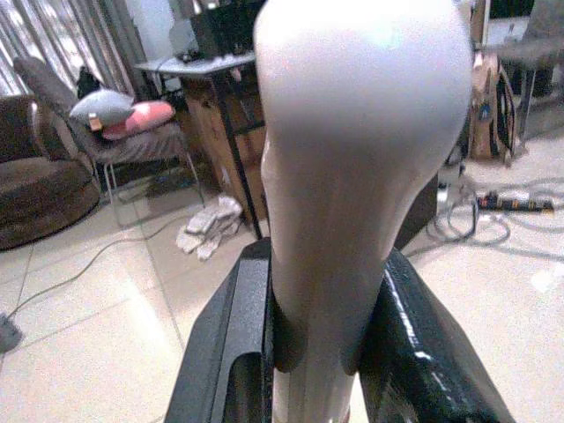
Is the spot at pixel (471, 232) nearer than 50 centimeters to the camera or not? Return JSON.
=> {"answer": false}
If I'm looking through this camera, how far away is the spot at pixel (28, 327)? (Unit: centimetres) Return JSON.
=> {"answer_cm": 116.2}
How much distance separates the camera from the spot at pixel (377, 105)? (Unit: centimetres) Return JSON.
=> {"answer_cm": 5.7}
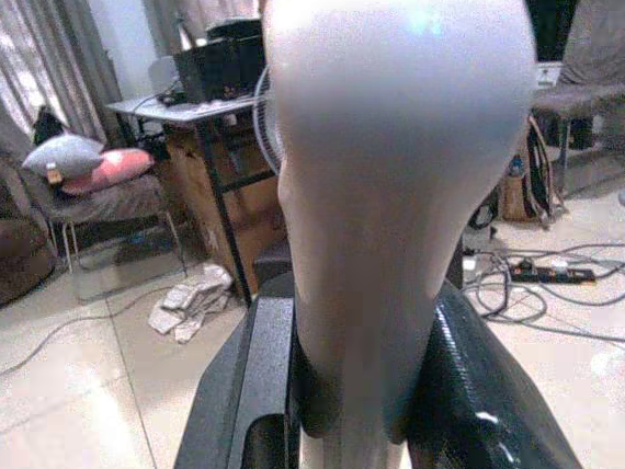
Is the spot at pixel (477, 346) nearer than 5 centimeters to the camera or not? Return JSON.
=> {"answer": false}
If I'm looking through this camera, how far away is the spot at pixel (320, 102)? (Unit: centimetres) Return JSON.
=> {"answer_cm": 5.8}
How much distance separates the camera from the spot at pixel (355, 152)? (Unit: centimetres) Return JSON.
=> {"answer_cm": 5.8}
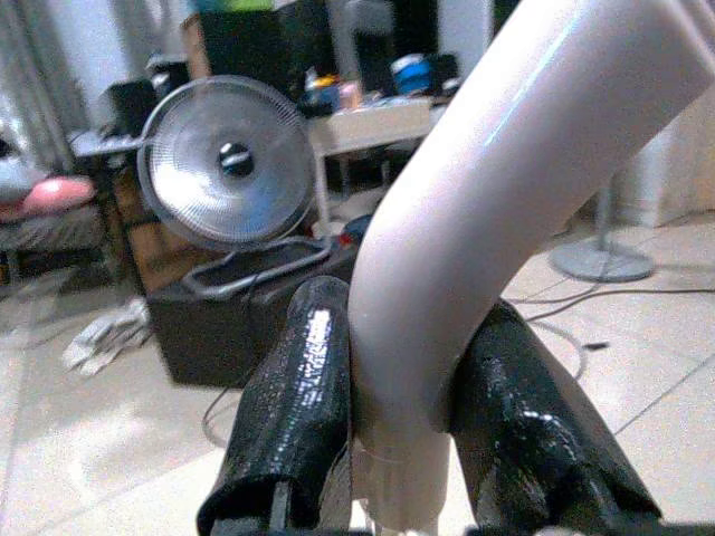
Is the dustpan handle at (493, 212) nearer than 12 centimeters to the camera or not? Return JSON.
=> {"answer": true}
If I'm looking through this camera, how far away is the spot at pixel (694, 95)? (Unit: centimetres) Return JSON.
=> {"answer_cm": 6.1}
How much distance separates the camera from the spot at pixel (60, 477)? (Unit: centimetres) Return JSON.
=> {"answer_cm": 98.5}
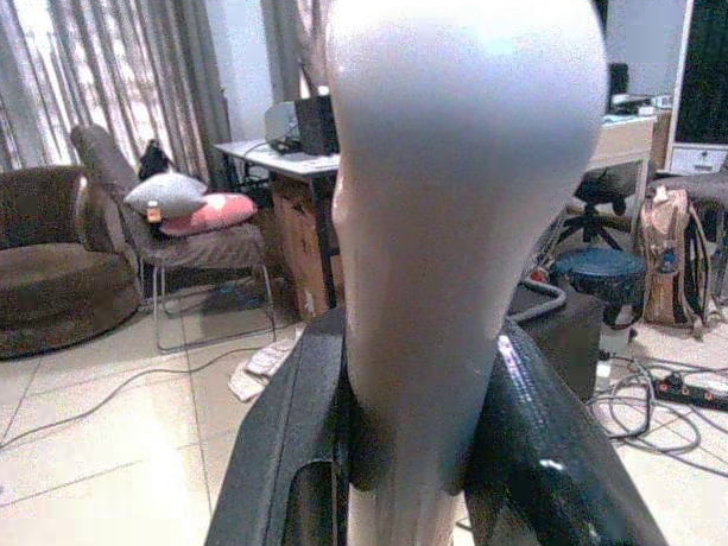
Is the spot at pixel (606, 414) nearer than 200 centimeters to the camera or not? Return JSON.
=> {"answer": true}
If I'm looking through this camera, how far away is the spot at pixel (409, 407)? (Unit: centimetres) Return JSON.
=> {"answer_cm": 6.3}
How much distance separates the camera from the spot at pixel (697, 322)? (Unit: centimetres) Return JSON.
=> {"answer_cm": 140.1}
